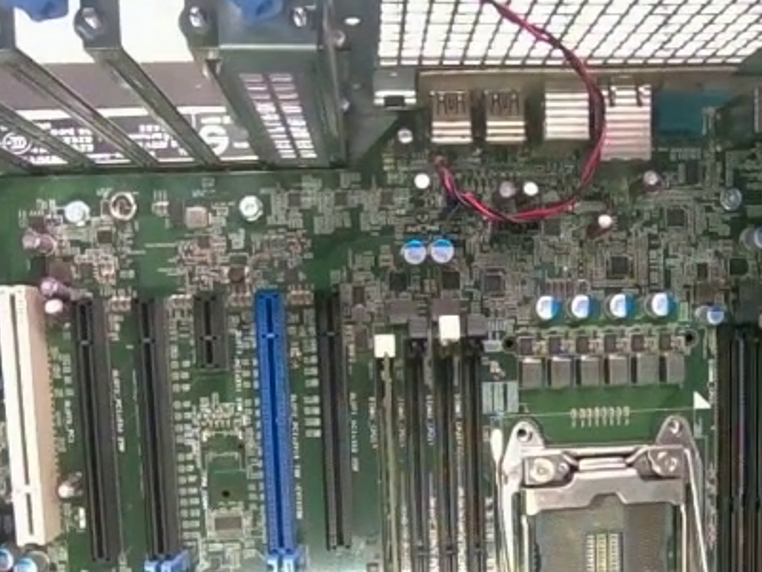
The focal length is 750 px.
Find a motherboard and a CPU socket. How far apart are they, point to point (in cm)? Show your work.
Motherboard: at (268, 411), depth ≈ 25.2 cm
CPU socket: at (603, 523), depth ≈ 27.1 cm
Offset across the image ≈ 12.4 cm
Depth offset = 27.1 - 25.2 = 1.9 cm
Straight-line distance = √(offset across the image² + depth offset²) = √(12.4² + 1.9²) = 12.5 cm
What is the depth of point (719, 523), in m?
0.28
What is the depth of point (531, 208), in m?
0.26
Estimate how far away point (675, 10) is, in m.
0.19
